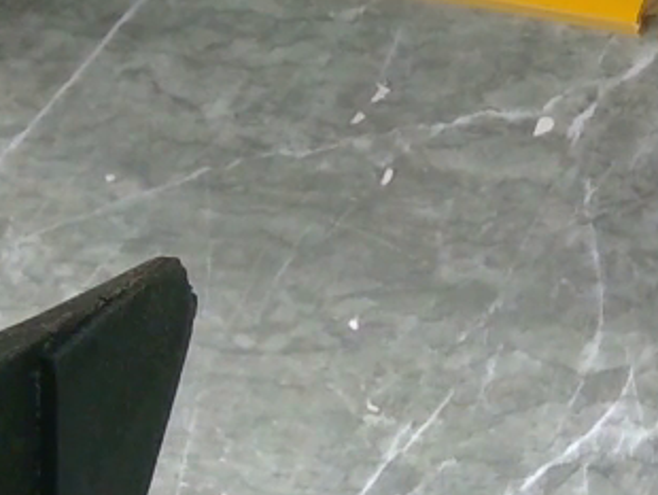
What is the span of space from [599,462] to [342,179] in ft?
0.542

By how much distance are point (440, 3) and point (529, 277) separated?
13.9cm

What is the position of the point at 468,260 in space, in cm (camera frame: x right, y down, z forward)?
(6.1, 0.6, 36.6)

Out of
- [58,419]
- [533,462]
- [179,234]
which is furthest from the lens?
[179,234]

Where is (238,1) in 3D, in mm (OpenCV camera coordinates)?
(-44, -120, 411)

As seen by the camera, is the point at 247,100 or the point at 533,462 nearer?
the point at 533,462

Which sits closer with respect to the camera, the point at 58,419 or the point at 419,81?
the point at 58,419

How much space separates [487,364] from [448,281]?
0.039 meters

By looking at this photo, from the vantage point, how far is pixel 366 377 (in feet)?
1.197

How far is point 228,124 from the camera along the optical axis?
0.399m

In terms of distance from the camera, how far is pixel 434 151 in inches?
14.88

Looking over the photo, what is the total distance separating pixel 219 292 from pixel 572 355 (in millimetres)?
157

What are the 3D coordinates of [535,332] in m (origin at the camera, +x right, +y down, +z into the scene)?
(0.089, 0.037, 0.354)

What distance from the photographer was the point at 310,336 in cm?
37.3

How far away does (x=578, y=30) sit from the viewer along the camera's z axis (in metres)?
0.376

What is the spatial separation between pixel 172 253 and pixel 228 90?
80 millimetres

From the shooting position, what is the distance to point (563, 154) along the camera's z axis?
366 mm

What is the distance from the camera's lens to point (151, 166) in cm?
40.2

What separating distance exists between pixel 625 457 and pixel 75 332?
284 mm

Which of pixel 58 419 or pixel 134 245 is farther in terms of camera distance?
pixel 134 245

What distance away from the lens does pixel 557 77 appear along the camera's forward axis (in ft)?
1.225

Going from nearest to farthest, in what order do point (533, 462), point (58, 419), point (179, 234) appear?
point (58, 419), point (533, 462), point (179, 234)

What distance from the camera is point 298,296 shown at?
1.238 ft
